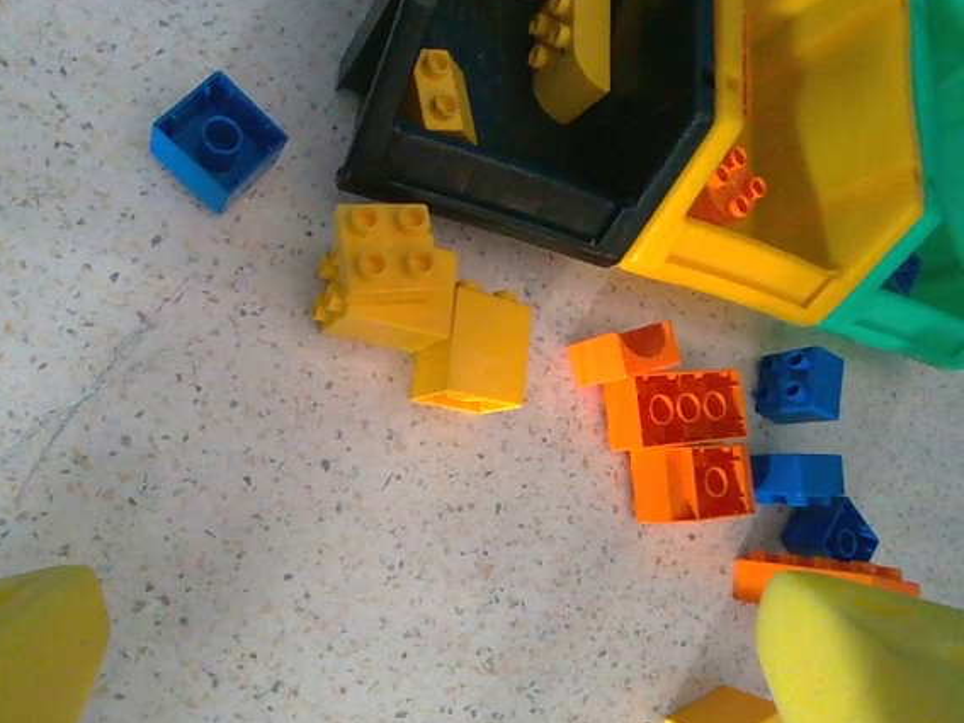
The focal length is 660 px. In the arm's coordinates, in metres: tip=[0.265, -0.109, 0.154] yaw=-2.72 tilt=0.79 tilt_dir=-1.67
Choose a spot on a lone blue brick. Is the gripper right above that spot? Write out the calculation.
Lone blue brick: at (216, 138)
Spot straight below the gripper: (236, 537)
Offset right in the picture ~ -0.019 m
Offset up in the picture ~ 0.132 m
Picture right, in the arm's axes = (cos(yaw), sin(yaw)) = (cos(-2.72), sin(-2.72)) = (-0.912, -0.409)
Picture up, in the arm's axes = (-sin(yaw), cos(yaw)) = (0.409, -0.912)
Move = offset right * picture right + offset up * picture up = -0.019 * (-0.912, -0.409) + 0.132 * (0.409, -0.912) = (0.071, -0.113) m
New position = tip + move = (0.265, -0.109) + (0.071, -0.113) = (0.336, -0.222) m
Length of the move = sqrt(0.071**2 + (-0.113)**2) = 0.133 m
Lined up (within 0.02 m)? 0.133 >= 0.02, so no
